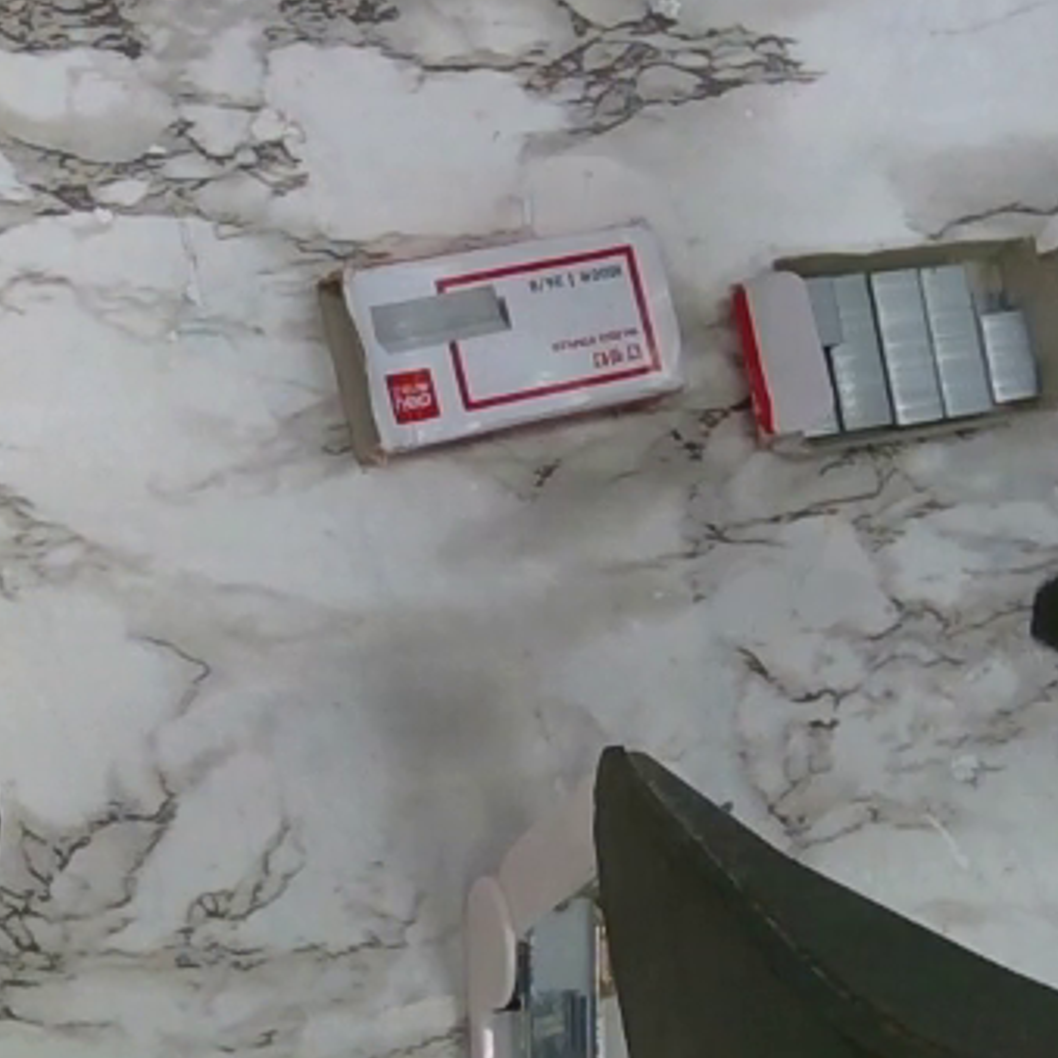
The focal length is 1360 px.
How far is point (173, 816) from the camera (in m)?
0.271
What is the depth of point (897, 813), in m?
0.306
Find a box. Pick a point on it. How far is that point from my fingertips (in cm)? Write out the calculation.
Where the fingertips would meet: at (289, 780), depth ≈ 14.9 cm
Box: at (504, 335), depth ≈ 27.2 cm
Forward = object depth - fingertip depth = 27.2 - 14.9 = 12.3 cm
Right of the fingertips ≈ 3.7 cm
Down from the fingertips ≈ -7.4 cm
Total distance = sqrt(forward^2 + right^2 + down^2) = sqrt(12.3^2 + 3.7^2 + (-7.4)^2) = 14.8 cm
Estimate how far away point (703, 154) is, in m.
0.301
